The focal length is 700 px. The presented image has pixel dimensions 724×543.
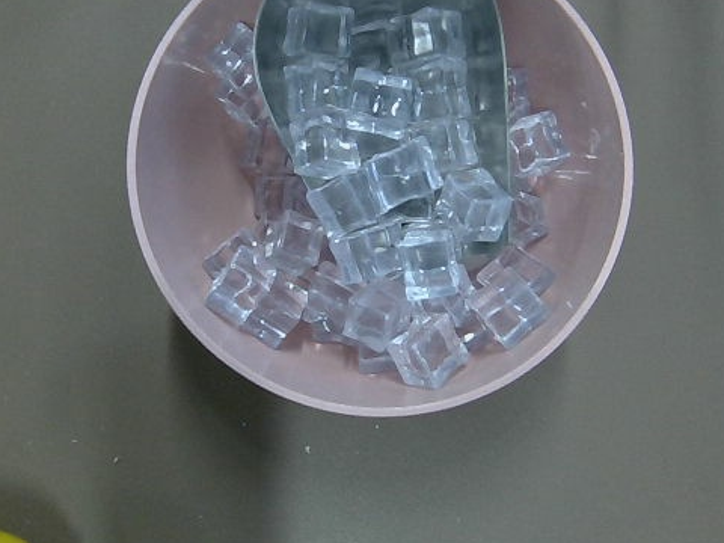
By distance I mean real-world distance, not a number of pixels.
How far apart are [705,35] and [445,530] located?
0.300 meters

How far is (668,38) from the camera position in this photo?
0.383m

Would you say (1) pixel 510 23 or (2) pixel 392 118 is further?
(1) pixel 510 23

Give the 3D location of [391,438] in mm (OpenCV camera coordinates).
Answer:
(15, 86, 366)

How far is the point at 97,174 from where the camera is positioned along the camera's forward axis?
368 millimetres

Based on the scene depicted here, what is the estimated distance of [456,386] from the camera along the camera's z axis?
28.5 centimetres

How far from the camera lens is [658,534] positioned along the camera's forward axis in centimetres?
36.8

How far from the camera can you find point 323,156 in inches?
11.23

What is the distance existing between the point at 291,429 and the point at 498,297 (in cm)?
13.5

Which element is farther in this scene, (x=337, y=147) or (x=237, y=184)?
(x=237, y=184)

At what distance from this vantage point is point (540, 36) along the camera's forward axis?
305 mm

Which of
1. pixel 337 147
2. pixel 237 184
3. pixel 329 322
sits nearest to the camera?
pixel 337 147

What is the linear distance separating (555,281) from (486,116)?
77 millimetres

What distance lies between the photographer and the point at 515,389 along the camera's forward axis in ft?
1.213

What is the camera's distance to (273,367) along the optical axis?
0.289 metres

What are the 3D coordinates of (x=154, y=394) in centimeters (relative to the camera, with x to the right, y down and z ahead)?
(-10.8, 6.4, 36.2)

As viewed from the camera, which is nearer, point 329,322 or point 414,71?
point 414,71

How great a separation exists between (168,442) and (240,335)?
0.100 m

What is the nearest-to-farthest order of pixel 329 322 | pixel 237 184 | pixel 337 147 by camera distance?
pixel 337 147
pixel 329 322
pixel 237 184

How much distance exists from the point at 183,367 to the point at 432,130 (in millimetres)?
180

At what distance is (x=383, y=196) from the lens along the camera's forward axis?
280 mm

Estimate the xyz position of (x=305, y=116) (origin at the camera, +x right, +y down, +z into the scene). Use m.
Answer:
(-0.024, -0.065, 0.289)

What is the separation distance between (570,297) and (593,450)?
0.397ft
